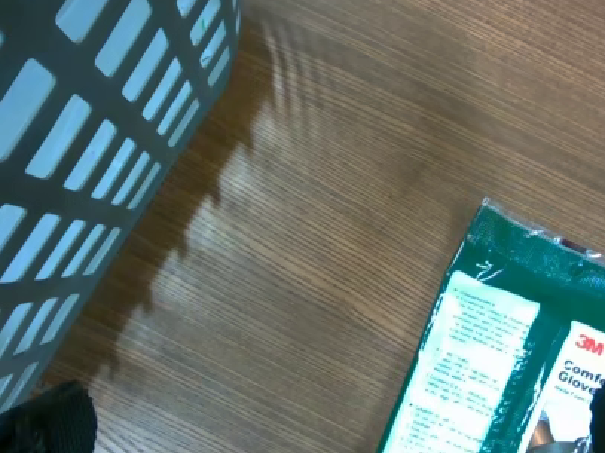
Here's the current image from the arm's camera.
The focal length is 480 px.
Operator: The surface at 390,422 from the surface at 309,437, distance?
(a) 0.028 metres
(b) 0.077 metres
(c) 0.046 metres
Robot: (c)
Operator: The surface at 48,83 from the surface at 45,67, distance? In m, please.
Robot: 0.005 metres
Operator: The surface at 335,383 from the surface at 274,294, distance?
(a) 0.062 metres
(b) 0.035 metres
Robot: (a)
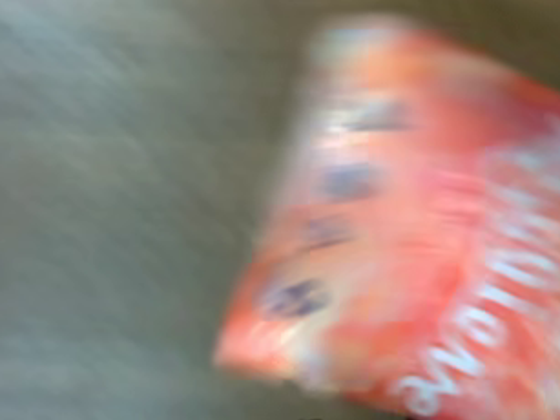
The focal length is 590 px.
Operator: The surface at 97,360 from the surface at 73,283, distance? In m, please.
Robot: 0.016 metres
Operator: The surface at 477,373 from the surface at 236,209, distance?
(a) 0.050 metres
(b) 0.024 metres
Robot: (a)
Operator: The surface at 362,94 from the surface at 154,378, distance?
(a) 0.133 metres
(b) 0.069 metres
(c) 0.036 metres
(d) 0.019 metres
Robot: (b)
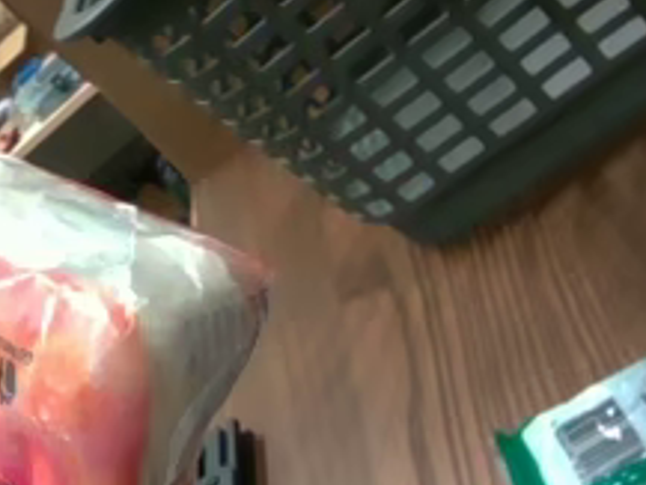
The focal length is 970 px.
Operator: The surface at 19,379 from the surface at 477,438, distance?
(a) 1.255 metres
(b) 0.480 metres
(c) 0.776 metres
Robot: (b)
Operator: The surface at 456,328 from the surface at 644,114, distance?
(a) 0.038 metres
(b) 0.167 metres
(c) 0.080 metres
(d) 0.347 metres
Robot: (b)
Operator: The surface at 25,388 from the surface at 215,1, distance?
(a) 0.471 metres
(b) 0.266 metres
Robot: (a)
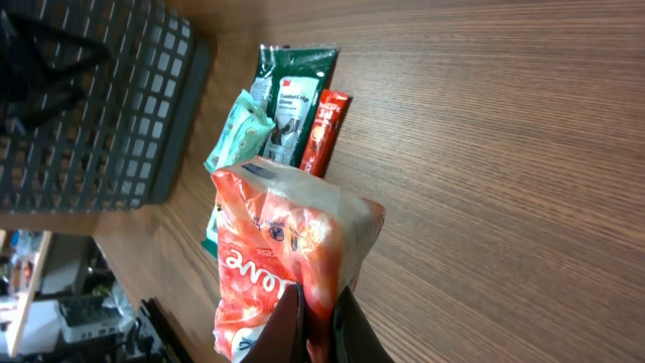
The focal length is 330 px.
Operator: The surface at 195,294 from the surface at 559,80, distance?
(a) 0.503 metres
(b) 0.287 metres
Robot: (a)
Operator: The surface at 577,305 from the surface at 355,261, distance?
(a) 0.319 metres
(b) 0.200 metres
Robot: (b)
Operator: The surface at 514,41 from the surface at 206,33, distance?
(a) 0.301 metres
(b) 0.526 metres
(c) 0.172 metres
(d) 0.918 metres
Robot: (b)
